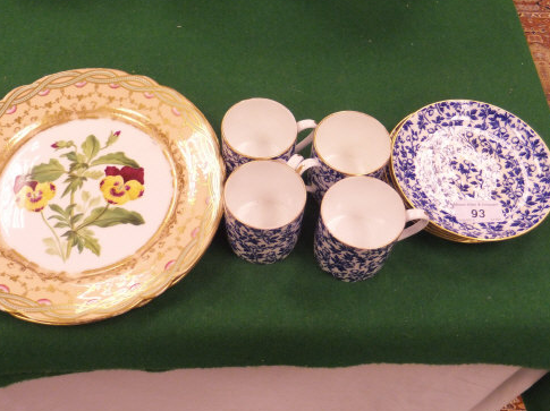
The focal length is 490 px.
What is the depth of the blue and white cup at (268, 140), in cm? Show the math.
Opposite edges: (220, 126), (315, 126)
Real size: about 11.6 cm
Size in pixels = 315 - 220 = 95 px
Distance = focal length * real size / size in pixels = 490 * 11.6 / 95 = 59.8 cm
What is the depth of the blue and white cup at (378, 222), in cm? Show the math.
Opposite edges: (318, 264), (396, 191)
Real size: about 11.7 cm
Size in pixels = sqrt((396 - 318)^2 + (264 - 191)^2) = 107 px
Distance = focal length * real size / size in pixels = 490 * 11.7 / 107 = 53.6 cm
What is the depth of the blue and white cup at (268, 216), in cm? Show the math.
Opposite edges: (268, 159), (268, 263)
Real size: about 11.4 cm
Size in pixels = 263 - 159 = 104 px
Distance = focal length * real size / size in pixels = 490 * 11.4 / 104 = 53.7 cm
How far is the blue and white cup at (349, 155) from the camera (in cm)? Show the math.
Opposite edges: (320, 121), (320, 201)
Real size: about 9.5 cm
Size in pixels = 201 - 121 = 80 px
Distance = focal length * real size / size in pixels = 490 * 9.5 / 80 = 58.2 cm
